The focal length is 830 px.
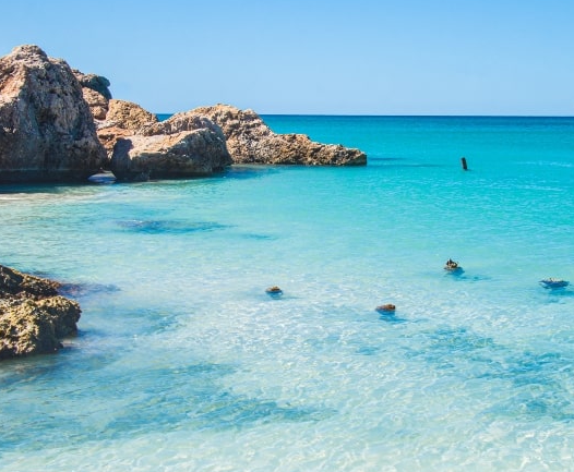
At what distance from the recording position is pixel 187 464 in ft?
18.2

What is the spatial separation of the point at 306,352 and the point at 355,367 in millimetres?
611

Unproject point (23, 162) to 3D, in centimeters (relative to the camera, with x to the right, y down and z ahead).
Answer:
(-716, -199, 2250)

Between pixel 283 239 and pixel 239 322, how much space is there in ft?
18.0

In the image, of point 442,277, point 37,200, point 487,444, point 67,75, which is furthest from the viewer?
point 67,75

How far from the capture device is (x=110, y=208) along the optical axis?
18.0 m

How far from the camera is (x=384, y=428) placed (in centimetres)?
615

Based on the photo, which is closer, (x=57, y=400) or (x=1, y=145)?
(x=57, y=400)

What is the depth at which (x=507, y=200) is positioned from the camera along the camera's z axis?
68.3ft

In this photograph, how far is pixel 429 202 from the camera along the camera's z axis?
65.9ft

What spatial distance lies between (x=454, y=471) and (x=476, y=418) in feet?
3.01

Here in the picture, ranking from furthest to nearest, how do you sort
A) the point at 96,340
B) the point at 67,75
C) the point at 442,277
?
the point at 67,75
the point at 442,277
the point at 96,340

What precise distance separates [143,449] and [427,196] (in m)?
16.5

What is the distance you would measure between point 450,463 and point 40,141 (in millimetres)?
19198

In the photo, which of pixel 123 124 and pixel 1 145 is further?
pixel 123 124

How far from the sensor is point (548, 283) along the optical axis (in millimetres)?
10676

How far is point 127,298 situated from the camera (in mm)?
9794

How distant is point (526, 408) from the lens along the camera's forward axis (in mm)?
6546

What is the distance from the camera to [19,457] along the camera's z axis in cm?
556

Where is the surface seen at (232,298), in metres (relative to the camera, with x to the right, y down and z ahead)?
(-0.64, 0.74, 9.91)

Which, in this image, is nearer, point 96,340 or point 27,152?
point 96,340

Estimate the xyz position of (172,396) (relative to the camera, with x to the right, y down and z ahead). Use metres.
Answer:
(-0.92, 1.29, 6.70)

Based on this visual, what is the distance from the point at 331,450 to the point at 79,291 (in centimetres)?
510
